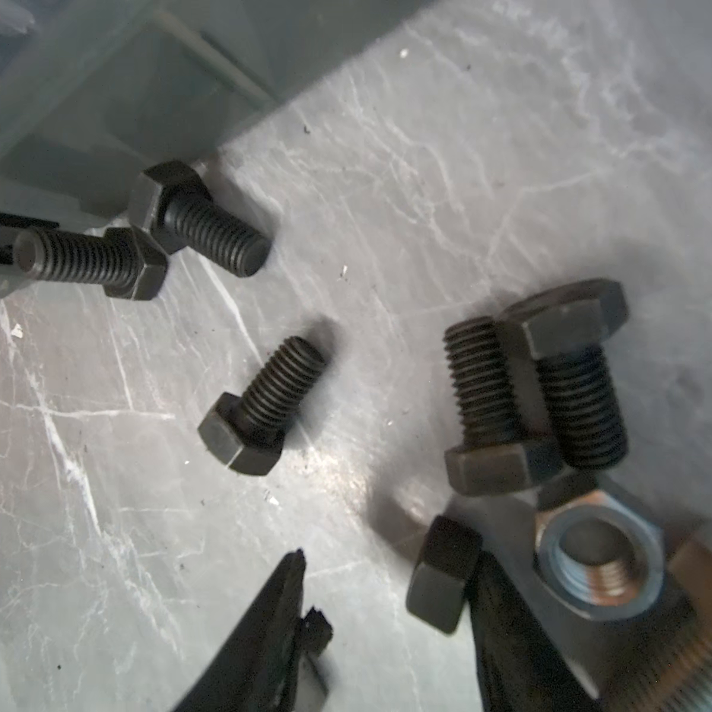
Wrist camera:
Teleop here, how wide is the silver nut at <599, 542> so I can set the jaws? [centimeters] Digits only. 2.5
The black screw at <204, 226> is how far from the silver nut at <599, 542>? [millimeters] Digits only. 123
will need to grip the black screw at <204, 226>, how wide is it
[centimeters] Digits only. 1.3
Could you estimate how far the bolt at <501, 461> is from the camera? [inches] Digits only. 3.0
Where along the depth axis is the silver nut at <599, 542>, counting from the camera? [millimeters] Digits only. 91
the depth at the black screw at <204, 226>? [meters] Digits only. 0.109
